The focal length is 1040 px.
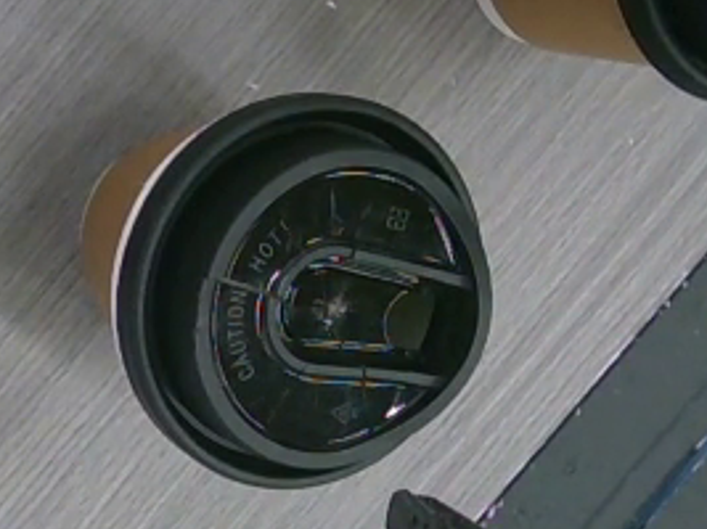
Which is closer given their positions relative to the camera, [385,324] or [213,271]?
[213,271]

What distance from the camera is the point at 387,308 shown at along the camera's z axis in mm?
234

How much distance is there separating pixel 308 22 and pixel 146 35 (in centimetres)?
5.1

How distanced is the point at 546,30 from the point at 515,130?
0.056 metres

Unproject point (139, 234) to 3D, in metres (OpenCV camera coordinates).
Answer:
(-0.044, -0.006, 0.211)

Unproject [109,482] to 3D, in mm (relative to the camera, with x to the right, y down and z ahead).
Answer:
(-77, 69, 321)

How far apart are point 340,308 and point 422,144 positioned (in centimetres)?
4.0

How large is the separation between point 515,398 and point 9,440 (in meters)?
0.183

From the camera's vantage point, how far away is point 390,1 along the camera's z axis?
1.112ft

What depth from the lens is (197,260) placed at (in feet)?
0.681

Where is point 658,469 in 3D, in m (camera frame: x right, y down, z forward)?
(0.118, 0.081, 0.426)

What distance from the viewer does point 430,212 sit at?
23.2cm

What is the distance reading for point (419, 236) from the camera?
0.761 feet

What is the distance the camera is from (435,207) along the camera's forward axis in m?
0.231

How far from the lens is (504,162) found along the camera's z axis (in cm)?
36.9

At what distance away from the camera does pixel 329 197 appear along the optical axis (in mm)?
220

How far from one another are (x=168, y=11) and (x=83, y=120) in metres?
0.040

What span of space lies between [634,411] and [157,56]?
22.8 cm

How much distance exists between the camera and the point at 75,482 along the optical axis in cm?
31.6
